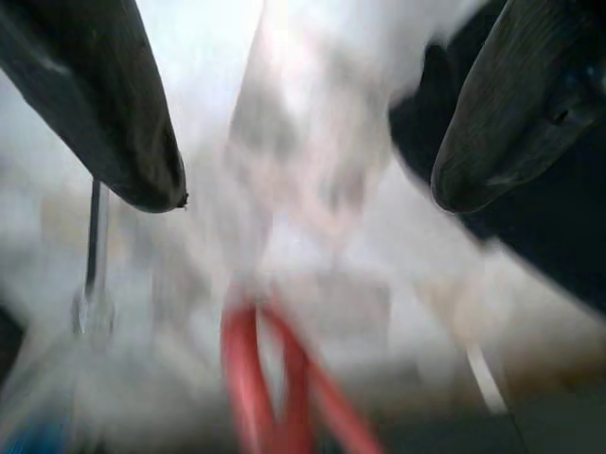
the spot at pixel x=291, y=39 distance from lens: 25.1 inches
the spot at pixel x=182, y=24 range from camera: 24.9 inches
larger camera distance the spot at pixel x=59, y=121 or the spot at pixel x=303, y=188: the spot at pixel x=303, y=188
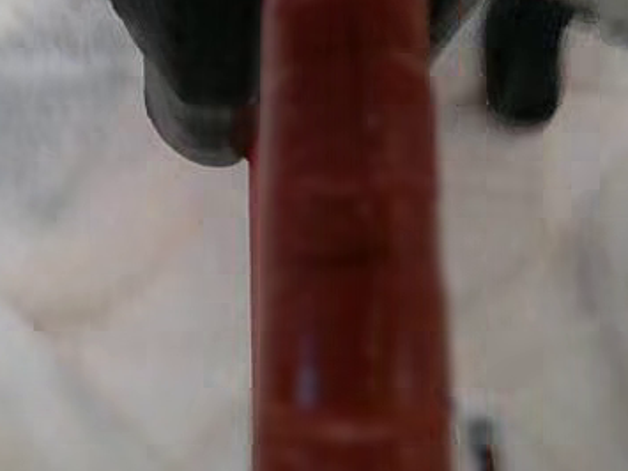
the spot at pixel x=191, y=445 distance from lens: 25.1 inches
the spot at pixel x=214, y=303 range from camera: 24.3 inches
